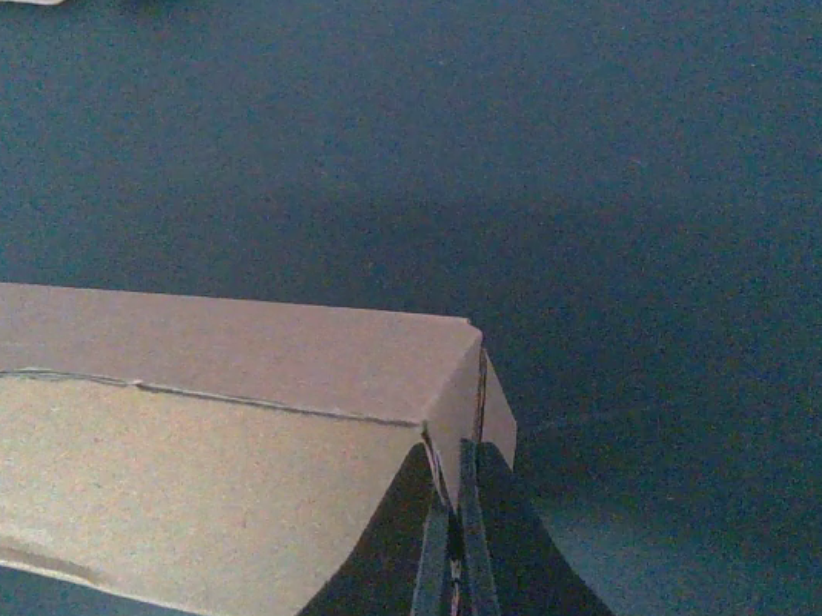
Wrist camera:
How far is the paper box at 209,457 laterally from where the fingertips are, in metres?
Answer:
0.044 metres left
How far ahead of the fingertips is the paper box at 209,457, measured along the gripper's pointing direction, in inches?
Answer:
about 0.3 inches
